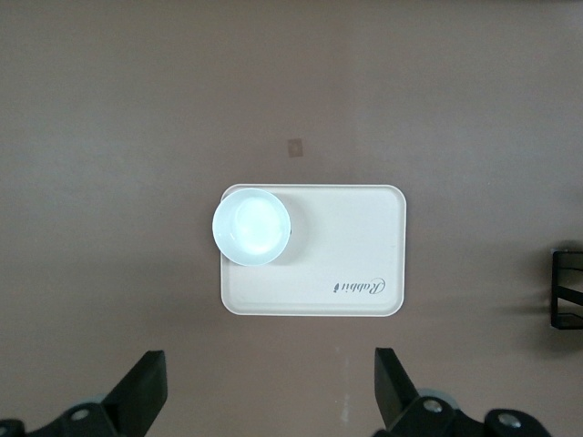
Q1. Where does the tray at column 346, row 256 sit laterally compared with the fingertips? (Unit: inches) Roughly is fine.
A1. 4 in to the right

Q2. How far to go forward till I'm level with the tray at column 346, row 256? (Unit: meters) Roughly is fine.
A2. 0.43 m

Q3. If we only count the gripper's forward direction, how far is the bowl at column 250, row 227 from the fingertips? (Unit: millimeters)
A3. 414 mm

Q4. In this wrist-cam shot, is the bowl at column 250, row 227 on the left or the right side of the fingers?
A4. Left

